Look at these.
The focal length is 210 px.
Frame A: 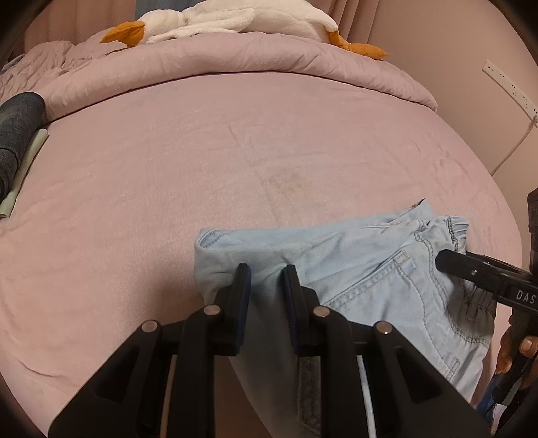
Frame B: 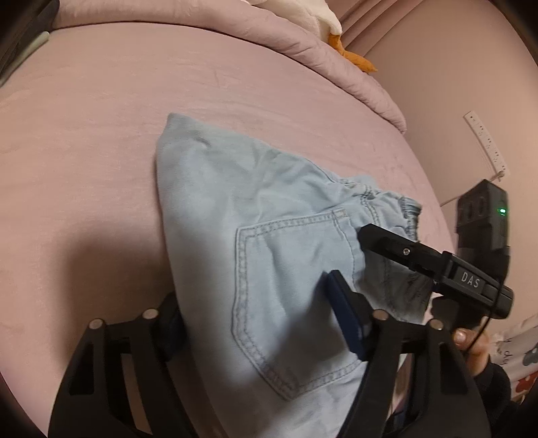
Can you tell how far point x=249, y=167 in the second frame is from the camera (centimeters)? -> 11.9 cm
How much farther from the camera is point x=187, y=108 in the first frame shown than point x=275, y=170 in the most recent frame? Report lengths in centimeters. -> 9.0 cm
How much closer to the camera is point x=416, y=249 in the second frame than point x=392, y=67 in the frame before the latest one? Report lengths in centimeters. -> 34.8 cm
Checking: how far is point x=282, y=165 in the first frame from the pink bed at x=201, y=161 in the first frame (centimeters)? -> 7.3 cm
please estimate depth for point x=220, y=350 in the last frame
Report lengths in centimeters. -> 7.4 cm
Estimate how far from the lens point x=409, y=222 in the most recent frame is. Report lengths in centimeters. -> 16.9 cm
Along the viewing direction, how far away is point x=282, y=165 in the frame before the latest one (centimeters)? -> 18.4 cm
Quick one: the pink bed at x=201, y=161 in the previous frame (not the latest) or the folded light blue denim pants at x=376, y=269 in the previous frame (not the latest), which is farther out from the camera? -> The pink bed
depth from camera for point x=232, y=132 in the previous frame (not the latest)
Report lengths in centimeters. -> 20.1 cm
